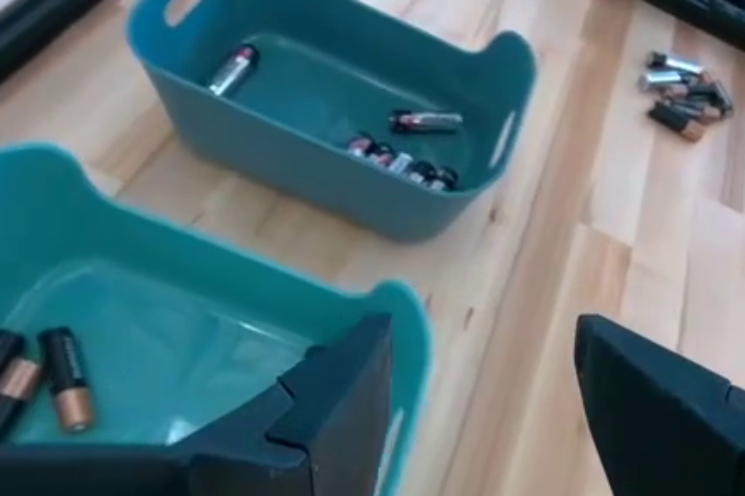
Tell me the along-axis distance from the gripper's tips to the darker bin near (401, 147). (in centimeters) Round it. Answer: 28 centimeters ahead.
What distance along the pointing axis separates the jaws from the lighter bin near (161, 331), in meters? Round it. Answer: 0.15 meters ahead.
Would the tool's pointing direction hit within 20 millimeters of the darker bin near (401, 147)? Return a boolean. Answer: False
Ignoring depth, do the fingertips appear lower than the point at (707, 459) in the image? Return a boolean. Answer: False.
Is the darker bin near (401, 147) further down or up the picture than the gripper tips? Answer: The darker bin near (401, 147) is further up in the picture.
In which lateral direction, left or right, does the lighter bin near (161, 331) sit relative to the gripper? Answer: Easy: left.
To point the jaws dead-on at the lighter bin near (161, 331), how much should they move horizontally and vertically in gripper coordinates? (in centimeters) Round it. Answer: Shift 15 centimeters to the left and 8 centimeters down.
